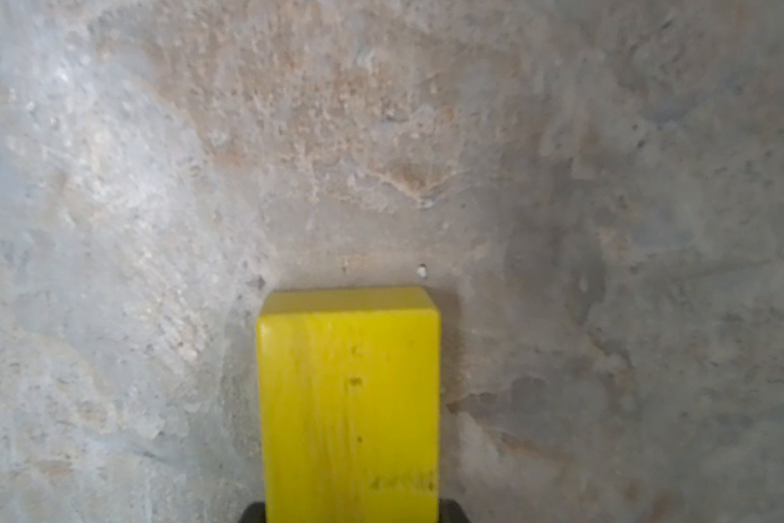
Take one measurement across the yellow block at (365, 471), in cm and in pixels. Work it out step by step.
Physical size ≈ 2.8 cm
Opposite edges: (265, 471), (437, 471)
Apparent size = 437 − 265 = 172 px
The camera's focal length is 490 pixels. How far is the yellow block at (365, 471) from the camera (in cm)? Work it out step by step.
Depth = focal length × physical size / apparent size = 490 × 2.8 / 172 = 8.0 cm
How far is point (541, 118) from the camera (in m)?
0.091
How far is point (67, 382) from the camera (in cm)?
9.6
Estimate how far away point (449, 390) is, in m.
0.098
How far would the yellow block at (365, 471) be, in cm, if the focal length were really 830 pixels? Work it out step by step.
Depth = focal length × physical size / apparent size = 830 × 2.8 / 172 = 13.5 cm
